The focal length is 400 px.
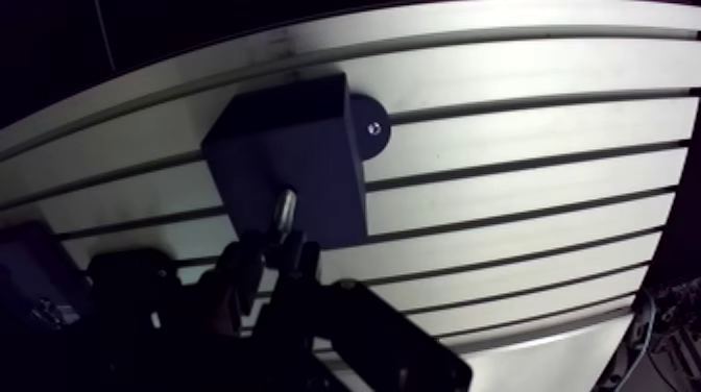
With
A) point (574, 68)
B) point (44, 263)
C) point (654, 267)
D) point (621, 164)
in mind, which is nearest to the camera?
point (574, 68)

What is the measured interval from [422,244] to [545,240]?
11.3 cm

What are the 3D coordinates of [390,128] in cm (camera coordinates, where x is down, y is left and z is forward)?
(-5.0, -2.8, 25.3)

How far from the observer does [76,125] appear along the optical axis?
261mm

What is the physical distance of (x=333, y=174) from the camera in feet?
0.664

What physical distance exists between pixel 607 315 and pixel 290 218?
1.367 ft

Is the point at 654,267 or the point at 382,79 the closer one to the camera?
the point at 382,79

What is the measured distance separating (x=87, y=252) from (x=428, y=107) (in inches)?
13.39

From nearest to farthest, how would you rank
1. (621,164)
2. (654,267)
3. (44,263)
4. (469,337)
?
(621,164), (44,263), (469,337), (654,267)

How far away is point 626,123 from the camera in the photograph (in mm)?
254

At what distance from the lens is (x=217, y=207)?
1.017ft

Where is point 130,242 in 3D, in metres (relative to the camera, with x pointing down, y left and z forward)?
(0.032, 0.197, 0.326)

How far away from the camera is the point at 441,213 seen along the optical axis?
0.305 m

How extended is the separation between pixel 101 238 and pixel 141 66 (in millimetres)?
178

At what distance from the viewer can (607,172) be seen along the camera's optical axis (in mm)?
281

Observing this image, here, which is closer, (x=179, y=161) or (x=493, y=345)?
(x=179, y=161)

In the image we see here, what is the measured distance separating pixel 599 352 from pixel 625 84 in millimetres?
368

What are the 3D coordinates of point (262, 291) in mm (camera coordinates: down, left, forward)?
(78, 78, 358)

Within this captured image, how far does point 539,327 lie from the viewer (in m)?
0.404

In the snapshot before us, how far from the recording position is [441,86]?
0.803 ft

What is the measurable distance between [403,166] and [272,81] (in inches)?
4.22

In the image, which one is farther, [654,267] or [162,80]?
[654,267]

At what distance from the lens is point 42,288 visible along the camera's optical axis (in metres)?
0.362
